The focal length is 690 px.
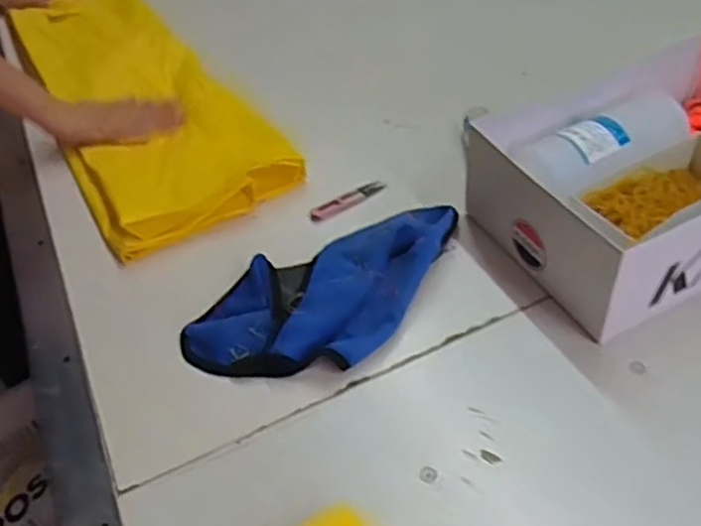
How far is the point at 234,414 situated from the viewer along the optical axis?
2.088 feet

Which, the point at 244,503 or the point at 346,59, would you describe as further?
the point at 346,59

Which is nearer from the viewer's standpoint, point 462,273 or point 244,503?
point 244,503

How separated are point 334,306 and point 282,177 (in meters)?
0.234

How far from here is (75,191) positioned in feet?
3.035

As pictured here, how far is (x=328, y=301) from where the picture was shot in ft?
2.291

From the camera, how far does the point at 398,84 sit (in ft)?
4.757

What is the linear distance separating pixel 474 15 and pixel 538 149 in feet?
2.535

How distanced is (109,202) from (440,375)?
0.473 m

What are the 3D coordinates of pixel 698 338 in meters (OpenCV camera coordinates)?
(0.321, 0.070, 0.640)

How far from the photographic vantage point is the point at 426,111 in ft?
4.845

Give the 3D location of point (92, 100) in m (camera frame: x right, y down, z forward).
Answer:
(-0.388, -0.244, 1.044)

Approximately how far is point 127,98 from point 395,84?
59.5 cm

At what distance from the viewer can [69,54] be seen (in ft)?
3.901

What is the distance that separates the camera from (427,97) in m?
1.474

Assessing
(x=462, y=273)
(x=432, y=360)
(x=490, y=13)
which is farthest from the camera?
(x=490, y=13)

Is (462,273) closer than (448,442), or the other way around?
(448,442)

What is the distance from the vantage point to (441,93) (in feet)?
4.845

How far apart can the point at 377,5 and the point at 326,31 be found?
4.53 inches

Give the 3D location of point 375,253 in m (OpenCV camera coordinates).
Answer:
(0.026, -0.010, 0.725)

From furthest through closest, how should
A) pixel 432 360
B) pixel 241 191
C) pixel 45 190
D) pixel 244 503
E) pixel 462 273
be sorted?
pixel 45 190, pixel 241 191, pixel 462 273, pixel 432 360, pixel 244 503

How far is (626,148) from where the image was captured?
0.740 meters

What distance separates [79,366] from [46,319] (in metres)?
0.080
